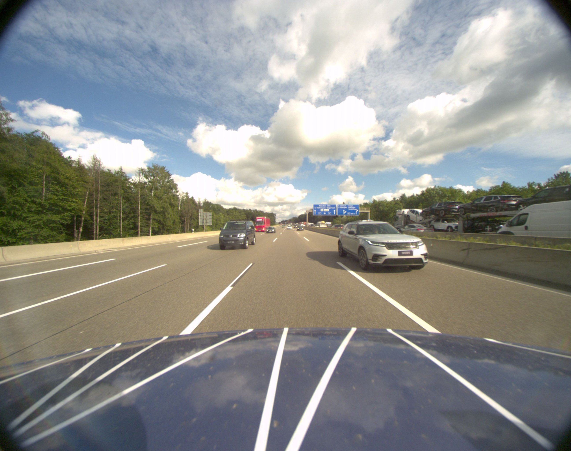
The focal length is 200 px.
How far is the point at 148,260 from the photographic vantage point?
10.7 m

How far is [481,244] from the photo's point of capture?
24.7 ft

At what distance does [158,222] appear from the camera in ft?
184

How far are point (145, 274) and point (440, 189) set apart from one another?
214 feet

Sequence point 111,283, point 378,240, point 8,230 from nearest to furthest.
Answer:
point 111,283, point 378,240, point 8,230

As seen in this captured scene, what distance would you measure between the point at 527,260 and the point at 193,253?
48.6 ft

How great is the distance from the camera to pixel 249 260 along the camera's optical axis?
972 centimetres

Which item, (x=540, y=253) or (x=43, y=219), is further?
(x=43, y=219)

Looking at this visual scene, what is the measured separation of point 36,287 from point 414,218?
32569 mm

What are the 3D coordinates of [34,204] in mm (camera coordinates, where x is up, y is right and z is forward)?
(3413, -37104, 29461)

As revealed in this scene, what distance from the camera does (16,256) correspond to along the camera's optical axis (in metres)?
10.4

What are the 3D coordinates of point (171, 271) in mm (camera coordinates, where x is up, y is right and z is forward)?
(-1708, -4511, 7859)

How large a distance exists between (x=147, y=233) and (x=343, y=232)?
63766mm

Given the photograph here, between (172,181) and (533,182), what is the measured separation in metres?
119

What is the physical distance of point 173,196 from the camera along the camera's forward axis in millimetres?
56525

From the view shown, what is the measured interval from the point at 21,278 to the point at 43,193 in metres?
36.7

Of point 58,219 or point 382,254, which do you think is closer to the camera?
point 382,254

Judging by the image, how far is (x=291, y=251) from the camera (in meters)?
13.1

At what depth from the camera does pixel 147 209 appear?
59876mm

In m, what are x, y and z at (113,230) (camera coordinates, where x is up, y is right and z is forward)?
(-0.49, -37.52, 43.49)

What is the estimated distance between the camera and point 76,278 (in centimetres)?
706

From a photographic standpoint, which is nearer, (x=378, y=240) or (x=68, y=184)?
(x=378, y=240)

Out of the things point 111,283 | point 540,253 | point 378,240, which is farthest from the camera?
point 378,240
